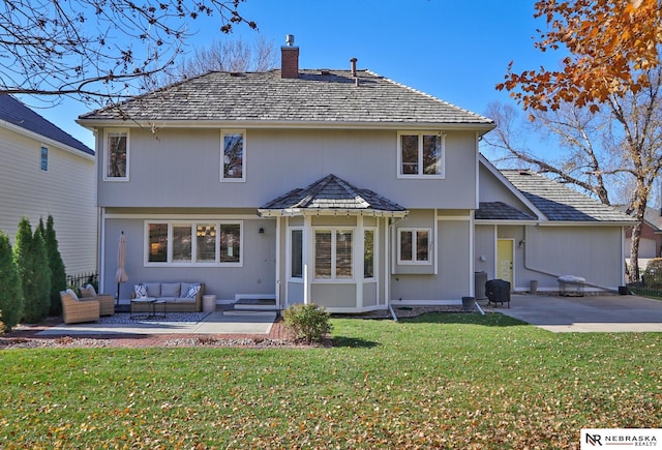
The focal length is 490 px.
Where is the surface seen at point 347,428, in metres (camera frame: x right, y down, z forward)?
(0.18, 2.25, 5.43)

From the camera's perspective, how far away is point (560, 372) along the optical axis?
7.68m

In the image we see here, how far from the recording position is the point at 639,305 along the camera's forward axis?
16.0 m

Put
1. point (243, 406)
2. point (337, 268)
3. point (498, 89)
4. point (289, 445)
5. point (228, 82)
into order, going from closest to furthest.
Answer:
point (289, 445) → point (243, 406) → point (498, 89) → point (337, 268) → point (228, 82)

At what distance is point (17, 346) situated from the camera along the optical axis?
9336mm

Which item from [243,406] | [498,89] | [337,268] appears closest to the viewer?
[243,406]

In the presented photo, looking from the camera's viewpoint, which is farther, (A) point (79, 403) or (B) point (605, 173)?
(B) point (605, 173)

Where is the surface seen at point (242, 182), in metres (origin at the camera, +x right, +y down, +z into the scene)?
(-2.73, -1.31, 15.19)

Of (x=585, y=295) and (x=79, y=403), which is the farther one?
(x=585, y=295)

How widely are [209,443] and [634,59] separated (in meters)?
6.86

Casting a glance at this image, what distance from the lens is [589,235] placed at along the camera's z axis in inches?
768

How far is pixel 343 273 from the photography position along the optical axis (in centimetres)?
1352

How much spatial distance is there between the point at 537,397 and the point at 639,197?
2240 cm

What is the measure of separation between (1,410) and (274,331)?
19.6 ft

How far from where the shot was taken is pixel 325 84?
57.4ft

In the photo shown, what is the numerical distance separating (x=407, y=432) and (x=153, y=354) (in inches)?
202

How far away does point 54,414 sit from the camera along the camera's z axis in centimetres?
577

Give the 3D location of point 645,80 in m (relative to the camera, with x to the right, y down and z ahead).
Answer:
(4.25, -1.95, 6.64)

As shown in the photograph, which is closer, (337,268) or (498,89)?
(498,89)

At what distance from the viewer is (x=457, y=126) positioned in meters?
15.0

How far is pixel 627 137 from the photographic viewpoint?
25.6 meters

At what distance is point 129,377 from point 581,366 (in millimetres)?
7098

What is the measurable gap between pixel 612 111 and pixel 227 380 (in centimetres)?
2555
